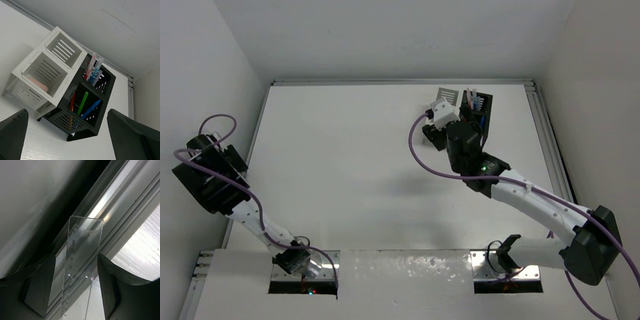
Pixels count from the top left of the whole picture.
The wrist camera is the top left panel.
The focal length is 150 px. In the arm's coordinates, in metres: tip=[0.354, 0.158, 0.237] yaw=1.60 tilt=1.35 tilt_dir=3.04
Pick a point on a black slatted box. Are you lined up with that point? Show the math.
Black slatted box: at (96, 127)
Going straight down, the gripper lands at: (16, 142)
Error right in the image ≈ 0.147 m
Error up in the image ≈ 0.026 m
Image right, in the arm's axes = (cos(yaw), sin(yaw)) = (cos(1.60), sin(1.60)) = (-0.029, 1.000)
Image up, in the arm's axes = (-sin(yaw), cos(yaw)) = (-1.000, -0.029)
Move = error right × image right + error up × image up = 0.147 × (-0.029, 1.000) + 0.026 × (-1.000, -0.029) = (-0.030, 0.146) m
Goal = tip + move = (0.354, 0.158) + (-0.030, 0.146) = (0.324, 0.304) m
Distance to move = √((-0.030)² + 0.146²) = 0.149 m
Lined up (within 0.02 m)? 0.149 ≥ 0.02, so no
